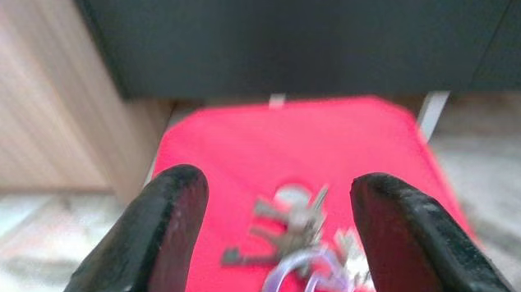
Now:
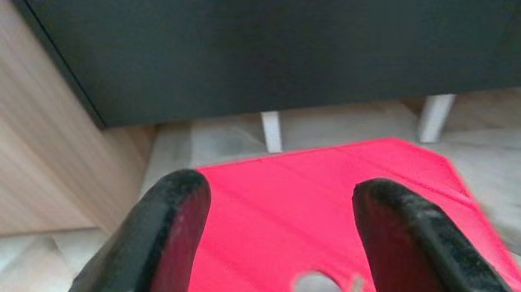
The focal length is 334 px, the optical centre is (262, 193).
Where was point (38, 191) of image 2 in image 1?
[63, 146]
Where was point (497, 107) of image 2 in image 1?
[491, 116]
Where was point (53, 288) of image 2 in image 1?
[64, 242]
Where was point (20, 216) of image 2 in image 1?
[43, 169]
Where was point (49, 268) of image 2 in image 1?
[62, 225]
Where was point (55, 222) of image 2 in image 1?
[74, 179]
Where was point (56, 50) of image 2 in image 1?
[93, 22]
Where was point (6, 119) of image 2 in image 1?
[47, 75]
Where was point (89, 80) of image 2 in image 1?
[118, 53]
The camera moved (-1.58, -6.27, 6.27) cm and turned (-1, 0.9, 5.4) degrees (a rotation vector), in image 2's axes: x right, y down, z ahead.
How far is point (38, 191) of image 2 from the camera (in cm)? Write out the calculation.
In image 1: (63, 146)
Lens distortion: small
Corrected for the turn = (63, 146) rotated by (1, -0.9, -5.4) degrees = (52, 159)
Parallax in y = 159 - 191 = -32 px
Pixels from centre = 159 - 193 = -34 px
Depth = (focal length * move down - pixels from centre * move ahead) / parallax = (334 * (-6.27) - (-34) * 6.27) / (-32) = (-2094.18 - (-213.18)) / (-32) = -1881 / (-32) = 58.8 cm
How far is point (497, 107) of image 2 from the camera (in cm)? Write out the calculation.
In image 1: (491, 116)
Lens distortion: small
Corrected for the turn = (491, 116) rotated by (1, -0.9, -5.4) degrees = (476, 90)
Parallax in x = 476 - 497 = -21 px
Pixels from centre = 476 - 262 = 214 px
Depth = (focal length * move right - pixels from centre * move ahead) / parallax = (334 * (-1.58) - 214 * 6.27) / (-21) = (-527.72 - 1341.78) / (-21) = -1869.5 / (-21) = 89.0 cm
